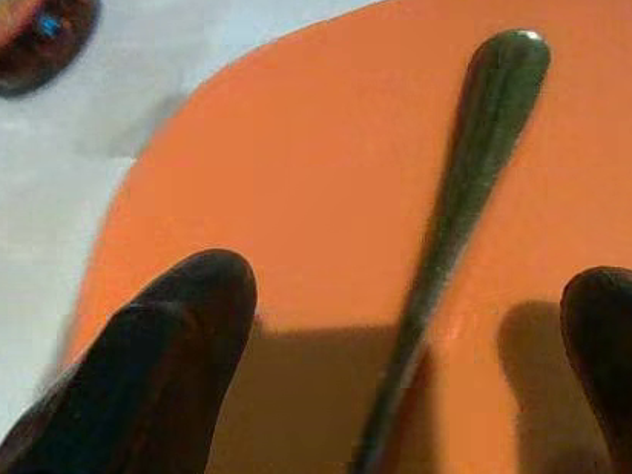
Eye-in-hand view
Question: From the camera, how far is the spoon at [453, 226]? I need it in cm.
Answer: 12.9cm

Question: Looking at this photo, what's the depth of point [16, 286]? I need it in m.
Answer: 0.209m

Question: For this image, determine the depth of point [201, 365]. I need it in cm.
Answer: 7.9cm

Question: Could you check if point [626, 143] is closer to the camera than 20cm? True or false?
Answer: true

